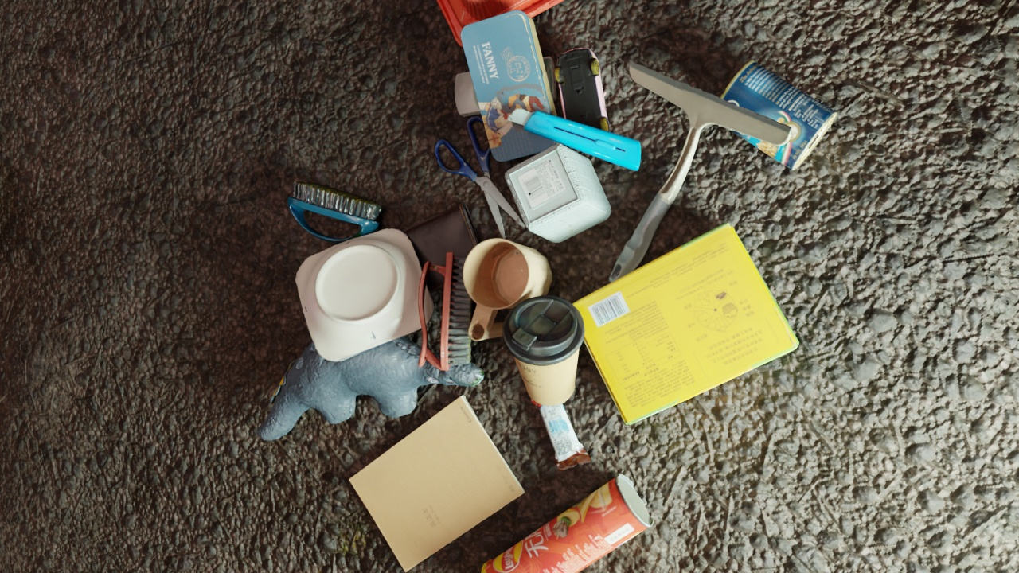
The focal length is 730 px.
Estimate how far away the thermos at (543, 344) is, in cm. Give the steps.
Edge pixels: (541, 295), (541, 406)
Physical size parallel to the image plane ≈ 13.0 cm
Size in pixels = 406 - 295 = 111 px
Depth = focal length * physical size / size in pixels = 730 * 13.0 / 111 = 85.5 cm
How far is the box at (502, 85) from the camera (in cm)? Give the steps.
Edge pixels: (494, 16), (530, 155)
Physical size parallel to the image plane ≈ 17.7 cm
Size in pixels = sqrt((530 - 494)^2 + (155 - 16)^2) = 144 px
Depth = focal length * physical size / size in pixels = 730 * 17.7 / 144 = 89.7 cm
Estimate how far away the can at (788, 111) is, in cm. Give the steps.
Edge pixels: (726, 86), (818, 144)
Physical size parallel to the image plane ≈ 12.0 cm
Size in pixels = sqrt((818 - 726)^2 + (144 - 86)^2) = 109 px
Depth = focal length * physical size / size in pixels = 730 * 12.0 / 109 = 80.4 cm
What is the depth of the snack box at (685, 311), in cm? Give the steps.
Edge pixels: (596, 367), (765, 283)
Physical size parallel to the image plane ≈ 21.7 cm
Size in pixels = sqrt((765 - 596)^2 + (367 - 283)^2) = 189 px
Depth = focal length * physical size / size in pixels = 730 * 21.7 / 189 = 83.8 cm
